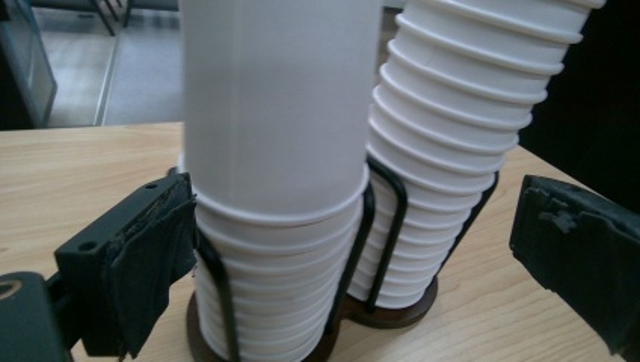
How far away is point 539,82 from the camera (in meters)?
0.154

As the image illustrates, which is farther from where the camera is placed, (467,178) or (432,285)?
(432,285)

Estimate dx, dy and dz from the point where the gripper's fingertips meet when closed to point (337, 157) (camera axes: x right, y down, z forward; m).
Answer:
(-0.003, -0.016, 0.009)

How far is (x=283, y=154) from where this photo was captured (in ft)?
0.369

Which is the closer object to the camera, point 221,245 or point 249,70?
point 249,70

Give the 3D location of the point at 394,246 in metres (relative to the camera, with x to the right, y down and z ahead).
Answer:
(0.048, 0.042, 0.210)

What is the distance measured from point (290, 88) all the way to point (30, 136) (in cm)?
42.7

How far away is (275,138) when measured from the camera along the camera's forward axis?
0.109 metres

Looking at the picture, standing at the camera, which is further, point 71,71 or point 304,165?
point 71,71

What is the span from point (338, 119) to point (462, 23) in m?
0.078

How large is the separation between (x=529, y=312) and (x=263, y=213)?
27.4 cm

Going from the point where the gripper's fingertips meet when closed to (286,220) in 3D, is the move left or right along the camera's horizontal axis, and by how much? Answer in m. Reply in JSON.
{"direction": "left", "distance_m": 0.022}

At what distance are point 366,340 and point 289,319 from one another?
0.314ft

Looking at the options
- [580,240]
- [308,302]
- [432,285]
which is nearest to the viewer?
[580,240]

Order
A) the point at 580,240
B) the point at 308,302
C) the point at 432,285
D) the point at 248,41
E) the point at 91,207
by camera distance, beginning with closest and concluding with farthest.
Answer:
the point at 580,240 → the point at 248,41 → the point at 308,302 → the point at 432,285 → the point at 91,207

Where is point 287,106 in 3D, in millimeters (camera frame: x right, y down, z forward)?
(-10, -24, 104)

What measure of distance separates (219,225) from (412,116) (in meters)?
0.110

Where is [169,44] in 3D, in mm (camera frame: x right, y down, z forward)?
(-1282, -1170, 2784)

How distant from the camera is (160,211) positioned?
0.252 ft

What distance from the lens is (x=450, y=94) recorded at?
156 mm

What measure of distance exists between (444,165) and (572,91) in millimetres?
1219

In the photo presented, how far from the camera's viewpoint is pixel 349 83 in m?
0.111

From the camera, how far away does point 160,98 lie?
1959mm

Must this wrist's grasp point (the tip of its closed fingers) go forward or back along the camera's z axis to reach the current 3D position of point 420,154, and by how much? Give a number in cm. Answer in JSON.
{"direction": "forward", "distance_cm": 6.0}

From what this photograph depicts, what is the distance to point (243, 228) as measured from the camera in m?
0.126

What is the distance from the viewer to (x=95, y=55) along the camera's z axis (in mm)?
2346

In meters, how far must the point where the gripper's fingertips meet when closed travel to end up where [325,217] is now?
0.020
